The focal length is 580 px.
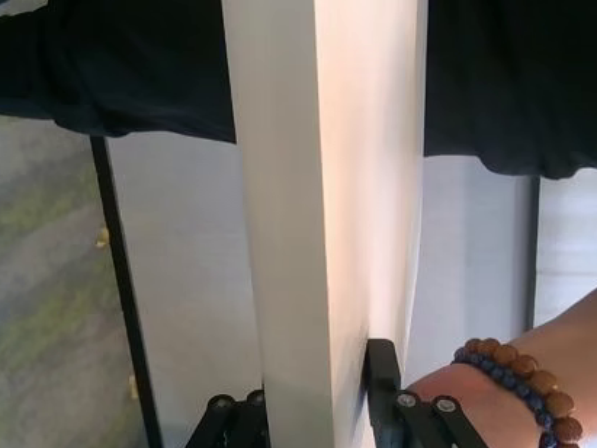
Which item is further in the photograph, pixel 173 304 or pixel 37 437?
pixel 173 304

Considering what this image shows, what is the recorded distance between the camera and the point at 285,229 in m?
0.113

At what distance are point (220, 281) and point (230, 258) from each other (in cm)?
7.2

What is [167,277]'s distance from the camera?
1.455m

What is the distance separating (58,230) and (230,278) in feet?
1.347

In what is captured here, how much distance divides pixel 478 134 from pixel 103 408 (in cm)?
124.6

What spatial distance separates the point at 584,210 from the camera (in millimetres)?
1129

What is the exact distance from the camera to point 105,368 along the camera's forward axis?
142.7 cm

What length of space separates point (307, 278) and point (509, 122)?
410 millimetres

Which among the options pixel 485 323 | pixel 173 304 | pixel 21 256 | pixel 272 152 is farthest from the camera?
pixel 173 304

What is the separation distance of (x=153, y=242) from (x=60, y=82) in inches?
34.09

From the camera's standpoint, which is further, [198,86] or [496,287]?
[496,287]

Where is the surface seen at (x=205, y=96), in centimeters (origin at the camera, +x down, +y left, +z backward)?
(-12.3, 8.9, -54.6)

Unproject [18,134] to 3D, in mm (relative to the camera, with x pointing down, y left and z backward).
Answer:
(-178, 559, -1123)

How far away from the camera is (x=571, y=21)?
0.409 metres

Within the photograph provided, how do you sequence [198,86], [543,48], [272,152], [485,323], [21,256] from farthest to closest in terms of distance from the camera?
[485,323] → [21,256] → [198,86] → [543,48] → [272,152]

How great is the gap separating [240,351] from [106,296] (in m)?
0.364

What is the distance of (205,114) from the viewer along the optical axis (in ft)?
1.853

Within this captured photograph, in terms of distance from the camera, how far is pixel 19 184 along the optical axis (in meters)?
1.130

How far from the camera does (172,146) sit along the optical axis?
1.324 metres

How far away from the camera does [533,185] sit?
1.146m

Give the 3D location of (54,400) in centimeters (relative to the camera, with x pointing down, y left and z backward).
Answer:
(38.4, 53.2, -124.9)

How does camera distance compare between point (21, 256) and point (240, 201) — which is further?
point (240, 201)
